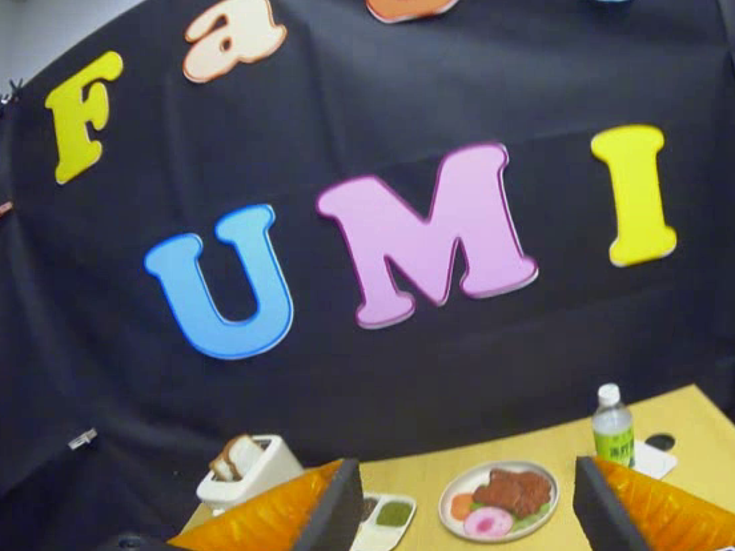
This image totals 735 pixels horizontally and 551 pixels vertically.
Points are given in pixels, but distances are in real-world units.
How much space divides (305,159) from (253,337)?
0.402m

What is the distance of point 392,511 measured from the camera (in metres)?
0.634

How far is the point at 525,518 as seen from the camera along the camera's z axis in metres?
0.505

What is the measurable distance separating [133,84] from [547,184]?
0.932 metres

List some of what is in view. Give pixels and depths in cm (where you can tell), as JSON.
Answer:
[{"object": "clear bottle", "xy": [613, 426]}, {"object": "white coaster", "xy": [657, 457], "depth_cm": 50.3}]

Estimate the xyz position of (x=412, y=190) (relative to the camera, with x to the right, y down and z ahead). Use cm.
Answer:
(7.5, -17.4, 76.7)

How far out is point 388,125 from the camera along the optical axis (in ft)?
2.477

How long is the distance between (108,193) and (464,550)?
102.6 cm

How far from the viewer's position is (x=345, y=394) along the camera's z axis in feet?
2.765

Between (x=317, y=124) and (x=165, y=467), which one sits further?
(x=165, y=467)

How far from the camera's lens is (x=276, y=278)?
820 mm

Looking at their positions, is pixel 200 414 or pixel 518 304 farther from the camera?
pixel 200 414

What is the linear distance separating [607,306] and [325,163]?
0.625 metres

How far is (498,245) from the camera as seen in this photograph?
2.492 feet

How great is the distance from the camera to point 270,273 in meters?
0.820

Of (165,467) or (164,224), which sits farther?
(165,467)

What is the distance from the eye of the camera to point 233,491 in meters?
0.601

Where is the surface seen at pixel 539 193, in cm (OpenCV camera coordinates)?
(30.6, -17.5, 73.6)
